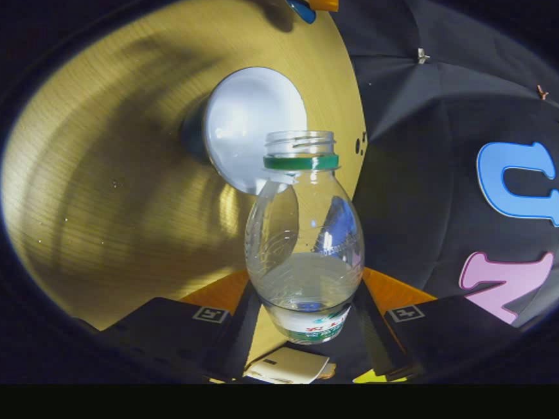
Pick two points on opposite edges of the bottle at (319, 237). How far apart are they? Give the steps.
True span ~ 6.0 cm
Edge pixels: (245, 237), (362, 237)
Apparent span = 362 - 245 = 117 px
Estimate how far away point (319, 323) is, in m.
0.11
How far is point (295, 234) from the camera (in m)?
0.09
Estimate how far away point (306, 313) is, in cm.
10.2
